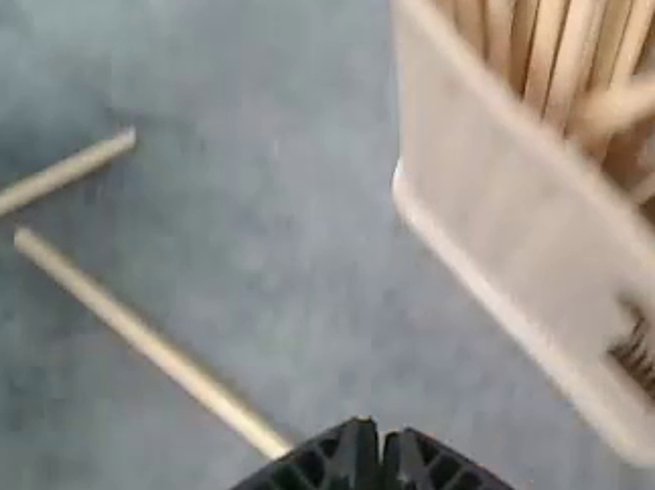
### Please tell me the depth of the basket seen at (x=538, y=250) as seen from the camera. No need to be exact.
9 inches.

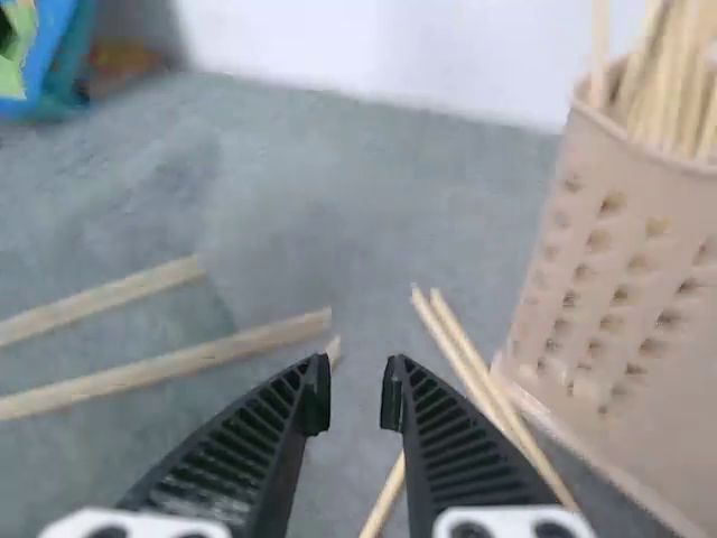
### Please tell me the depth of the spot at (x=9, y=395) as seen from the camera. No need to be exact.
10 inches.

